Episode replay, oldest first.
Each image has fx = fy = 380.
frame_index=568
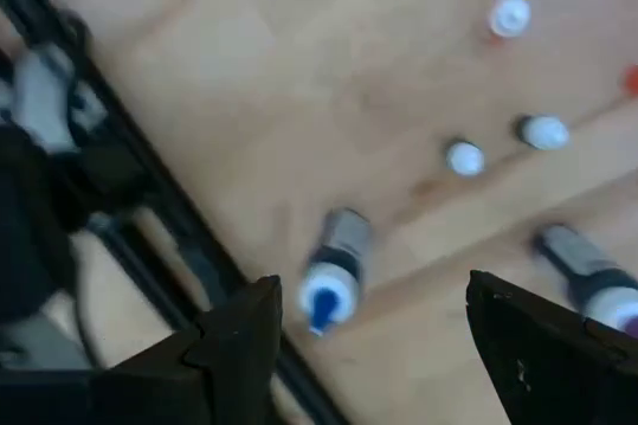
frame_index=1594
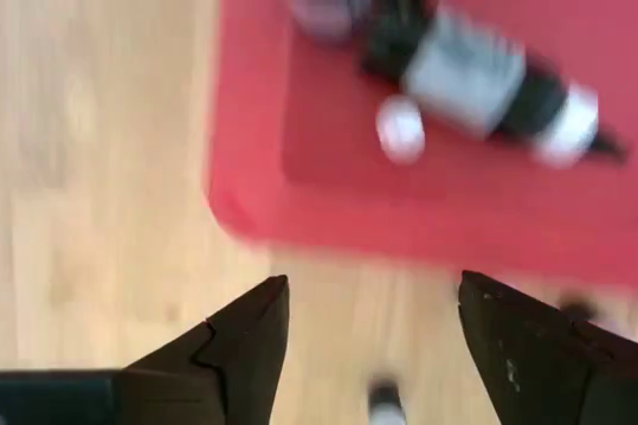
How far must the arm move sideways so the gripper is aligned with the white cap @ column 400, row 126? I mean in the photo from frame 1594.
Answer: right 1.6 cm
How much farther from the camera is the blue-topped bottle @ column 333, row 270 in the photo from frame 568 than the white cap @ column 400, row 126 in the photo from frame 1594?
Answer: 5.9 cm
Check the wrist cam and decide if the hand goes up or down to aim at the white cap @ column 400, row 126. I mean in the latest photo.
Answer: up
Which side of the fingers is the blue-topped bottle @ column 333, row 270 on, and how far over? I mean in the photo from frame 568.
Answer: left 1.2 cm
